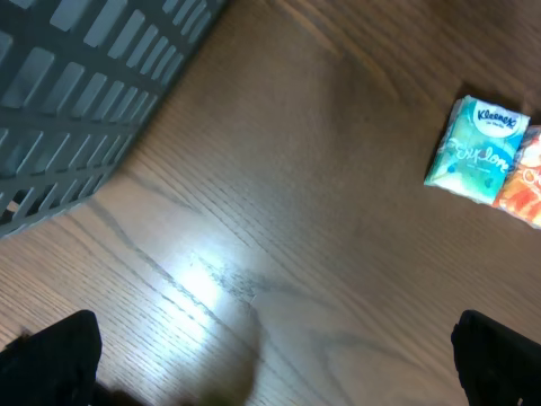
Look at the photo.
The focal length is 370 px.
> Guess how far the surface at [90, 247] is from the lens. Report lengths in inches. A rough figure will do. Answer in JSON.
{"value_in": 14}
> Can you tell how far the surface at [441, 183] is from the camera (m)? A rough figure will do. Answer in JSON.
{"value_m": 0.29}
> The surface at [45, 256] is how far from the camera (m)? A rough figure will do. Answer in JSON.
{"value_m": 0.35}
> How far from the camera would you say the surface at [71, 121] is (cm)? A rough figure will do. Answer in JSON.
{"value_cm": 20}
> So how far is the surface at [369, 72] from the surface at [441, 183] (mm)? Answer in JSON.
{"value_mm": 111}
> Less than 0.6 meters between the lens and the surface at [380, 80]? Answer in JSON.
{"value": true}
